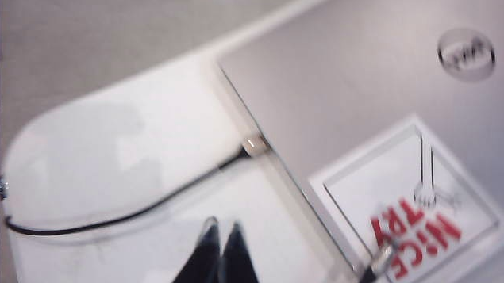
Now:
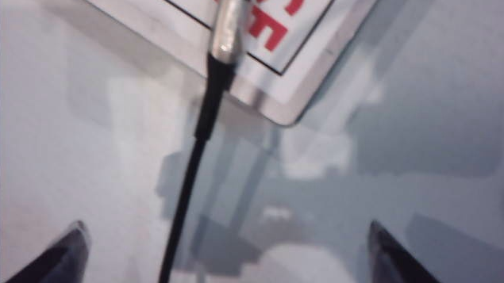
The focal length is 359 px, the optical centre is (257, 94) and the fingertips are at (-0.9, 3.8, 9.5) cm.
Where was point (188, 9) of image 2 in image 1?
[363, 239]
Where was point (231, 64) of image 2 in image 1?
[377, 277]
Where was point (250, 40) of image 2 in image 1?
[388, 269]
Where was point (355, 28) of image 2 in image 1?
out of view
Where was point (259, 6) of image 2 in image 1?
[398, 254]
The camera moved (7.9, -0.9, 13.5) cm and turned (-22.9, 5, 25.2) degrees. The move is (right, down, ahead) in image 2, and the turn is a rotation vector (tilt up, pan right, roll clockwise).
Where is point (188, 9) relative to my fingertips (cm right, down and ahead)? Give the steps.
Match in image 1: (363, 239)
Lens distortion: small
Corrected for the turn = (363, 239) rotated by (22.9, -5, -25.2) degrees = (343, 44)
Shift in x = 343 − 188 = 155 px
Pixels from centre = 343 − 257 = 86 px
Depth = (focal length × move right − pixels from centre × move ahead) ÷ shift = (359 × 7.9 − 86 × 13.5) ÷ 155 = (2836.1 − 1161) ÷ 155 = 1675.1 ÷ 155 = 10.8 cm
Right of the camera = (x − centre x) × depth ÷ focal length = (188 − 257) × 10.8 ÷ 359 = -2.1 cm
Down from the camera = (y − centre y) × depth ÷ focal length = (9 − 94) × 10.8 ÷ 359 = -2.6 cm
From the fingertips = (right, down, depth) − fingertips = (-2.1, -2.6, 10.8) − (-0.9, 3.8, 9.5) = (-1.2, -6.4, 1.3) cm
Between the fingers? no
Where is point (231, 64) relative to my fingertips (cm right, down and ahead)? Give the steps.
Match in image 1: (377, 277)
Lens distortion: small
Corrected for the turn = (377, 277) rotated by (22.9, -5, -25.2) degrees = (365, 69)
Shift in x = 365 − 231 = 134 px
Pixels from centre = 365 − 257 = 108 px
Depth = (focal length × move right − pixels from centre × move ahead) ÷ shift = (359 × 7.9 − 108 × 13.5) ÷ 134 = (2836.1 − 1458) ÷ 134 = 1378.1 ÷ 134 = 10.3 cm
Right of the camera = (x − centre x) × depth ÷ focal length = (231 − 257) × 10.3 ÷ 359 = -0.7 cm
Down from the camera = (y − centre y) × depth ÷ focal length = (64 − 94) × 10.3 ÷ 359 = -0.9 cm
From the fingertips = (right, down, depth) − fingertips = (-0.7, -0.9, 10.3) − (-0.9, 3.8, 9.5) = (0.2, -4.7, 0.8) cm
Between the fingers? no
